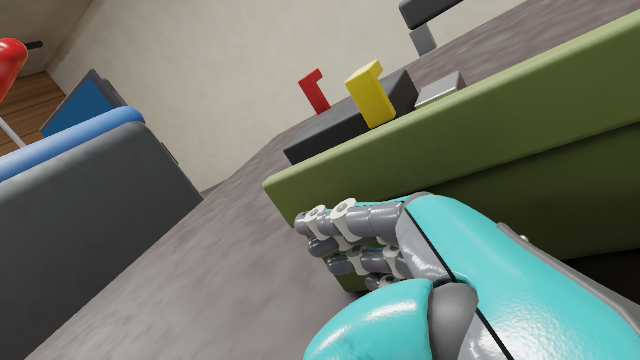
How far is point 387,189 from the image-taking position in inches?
5.94

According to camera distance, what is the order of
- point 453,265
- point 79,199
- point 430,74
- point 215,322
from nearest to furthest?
point 453,265 → point 215,322 → point 430,74 → point 79,199

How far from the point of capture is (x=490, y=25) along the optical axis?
676mm

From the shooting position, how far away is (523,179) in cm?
13.3

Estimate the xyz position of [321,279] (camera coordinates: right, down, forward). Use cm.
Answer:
(0.1, 6.8, 23.7)

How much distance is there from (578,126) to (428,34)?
772 mm

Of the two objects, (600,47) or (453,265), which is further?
(600,47)

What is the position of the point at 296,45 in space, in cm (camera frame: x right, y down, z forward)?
(-35.7, -204.3, 525.8)

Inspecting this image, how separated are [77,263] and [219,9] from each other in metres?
5.543

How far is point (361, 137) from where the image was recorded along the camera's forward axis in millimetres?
147

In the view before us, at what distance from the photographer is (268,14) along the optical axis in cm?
516.9

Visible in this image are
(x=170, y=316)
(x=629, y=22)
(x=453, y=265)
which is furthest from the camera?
(x=170, y=316)

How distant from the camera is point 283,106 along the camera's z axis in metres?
5.895

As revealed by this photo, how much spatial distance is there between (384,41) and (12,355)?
4915 mm

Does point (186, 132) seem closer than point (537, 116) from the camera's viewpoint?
No

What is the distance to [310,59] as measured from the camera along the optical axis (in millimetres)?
5291

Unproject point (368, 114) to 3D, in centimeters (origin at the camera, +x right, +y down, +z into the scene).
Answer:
(3.8, -5.1, 27.1)

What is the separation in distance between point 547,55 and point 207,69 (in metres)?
6.584

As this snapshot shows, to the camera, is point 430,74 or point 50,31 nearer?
point 430,74

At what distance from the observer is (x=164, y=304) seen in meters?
0.363

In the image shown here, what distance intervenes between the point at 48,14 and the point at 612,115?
25.615 ft

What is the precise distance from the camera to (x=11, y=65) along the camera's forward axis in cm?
192.1

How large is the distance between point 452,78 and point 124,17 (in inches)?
290.89
